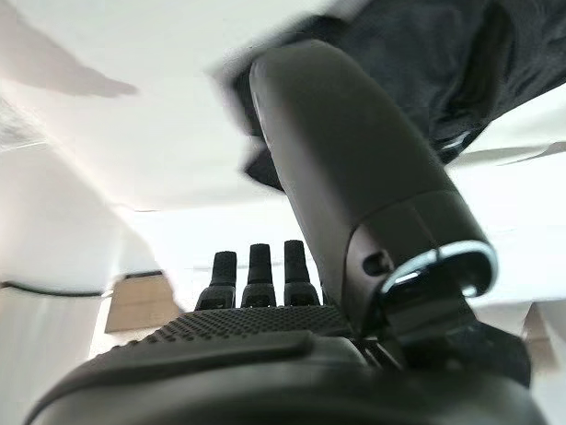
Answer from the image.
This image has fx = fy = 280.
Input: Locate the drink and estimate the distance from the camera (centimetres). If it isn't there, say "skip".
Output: skip
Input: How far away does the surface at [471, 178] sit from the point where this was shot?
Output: 47.1 centimeters
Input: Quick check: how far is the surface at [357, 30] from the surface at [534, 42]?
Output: 17.7 centimeters
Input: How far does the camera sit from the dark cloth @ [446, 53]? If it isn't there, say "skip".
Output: 27.3 centimeters
